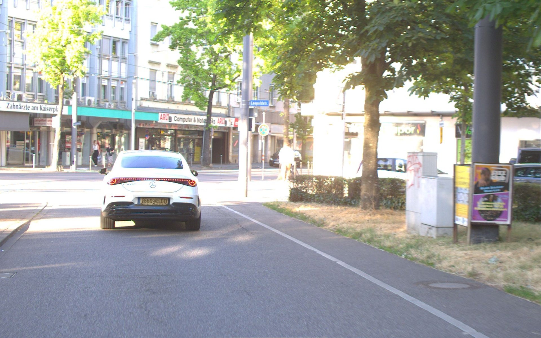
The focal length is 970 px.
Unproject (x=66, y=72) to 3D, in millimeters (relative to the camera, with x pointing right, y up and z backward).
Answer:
(-12218, 5605, -58412)

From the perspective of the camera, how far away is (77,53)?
5660cm

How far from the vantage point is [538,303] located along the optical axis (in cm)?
967

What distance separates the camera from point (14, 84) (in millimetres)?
59366

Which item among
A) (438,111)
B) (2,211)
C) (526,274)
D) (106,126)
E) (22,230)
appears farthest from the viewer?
(106,126)

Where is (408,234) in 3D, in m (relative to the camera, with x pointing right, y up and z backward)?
(2.33, -1.14, -16.14)

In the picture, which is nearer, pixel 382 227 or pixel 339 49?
pixel 382 227

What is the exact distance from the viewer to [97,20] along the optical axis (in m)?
57.3

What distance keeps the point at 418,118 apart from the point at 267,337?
1387 inches

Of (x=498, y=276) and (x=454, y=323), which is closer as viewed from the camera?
(x=454, y=323)

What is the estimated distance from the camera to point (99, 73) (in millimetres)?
67776

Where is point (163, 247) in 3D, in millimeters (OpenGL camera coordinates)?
(-1588, -1223, -14532)

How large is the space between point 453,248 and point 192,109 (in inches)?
2561

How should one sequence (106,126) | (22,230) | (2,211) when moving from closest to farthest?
(22,230) → (2,211) → (106,126)

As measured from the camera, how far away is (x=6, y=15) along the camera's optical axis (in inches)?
2329

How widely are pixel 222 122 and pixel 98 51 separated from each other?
21892 mm

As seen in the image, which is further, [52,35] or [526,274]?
[52,35]

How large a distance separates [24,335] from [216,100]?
6611 cm

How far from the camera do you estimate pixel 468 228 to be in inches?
668

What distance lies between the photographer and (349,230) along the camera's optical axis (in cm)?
1780

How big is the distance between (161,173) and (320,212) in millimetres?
5948

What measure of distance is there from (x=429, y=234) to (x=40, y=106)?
150ft

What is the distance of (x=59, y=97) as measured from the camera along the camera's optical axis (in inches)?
2501
